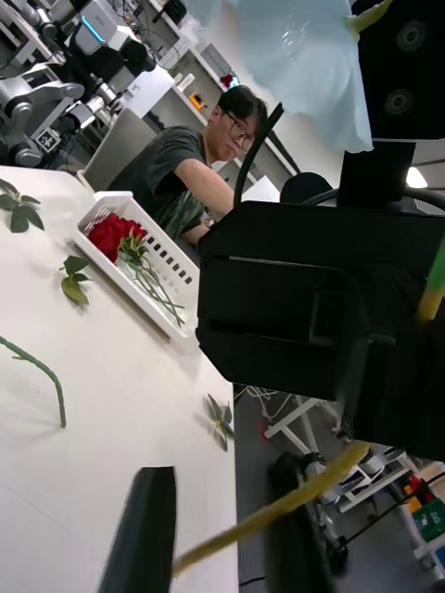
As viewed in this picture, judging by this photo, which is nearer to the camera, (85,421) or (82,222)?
(85,421)

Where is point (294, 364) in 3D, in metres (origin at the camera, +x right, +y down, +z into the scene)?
(0.026, 0.024, 0.126)

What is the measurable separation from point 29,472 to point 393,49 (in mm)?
415

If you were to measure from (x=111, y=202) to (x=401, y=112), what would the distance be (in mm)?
798

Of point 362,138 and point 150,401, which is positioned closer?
point 362,138

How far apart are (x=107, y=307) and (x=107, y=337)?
92 millimetres

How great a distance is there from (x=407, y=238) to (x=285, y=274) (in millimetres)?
39

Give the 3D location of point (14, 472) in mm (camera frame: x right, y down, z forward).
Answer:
(-192, 164, 335)

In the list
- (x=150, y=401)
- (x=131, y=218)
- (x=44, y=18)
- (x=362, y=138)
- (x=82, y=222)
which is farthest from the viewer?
(x=44, y=18)

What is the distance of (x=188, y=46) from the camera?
189.12 inches

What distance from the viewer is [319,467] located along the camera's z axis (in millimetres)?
2441

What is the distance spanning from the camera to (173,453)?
1.788 feet

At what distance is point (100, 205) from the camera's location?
790 mm

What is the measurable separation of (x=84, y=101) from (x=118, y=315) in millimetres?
1784

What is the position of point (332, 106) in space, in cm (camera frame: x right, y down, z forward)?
(3.0, -5.2, 9.8)

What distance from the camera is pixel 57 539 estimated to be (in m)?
0.324

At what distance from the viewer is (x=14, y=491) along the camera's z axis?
1.059 ft

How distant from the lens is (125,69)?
1.896 metres

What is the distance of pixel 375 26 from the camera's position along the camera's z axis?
4.35 inches

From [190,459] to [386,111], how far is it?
557mm

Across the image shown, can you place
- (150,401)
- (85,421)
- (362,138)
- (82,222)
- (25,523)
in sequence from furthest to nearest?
(82,222)
(150,401)
(85,421)
(25,523)
(362,138)

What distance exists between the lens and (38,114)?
1898 millimetres

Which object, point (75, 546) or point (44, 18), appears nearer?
point (75, 546)
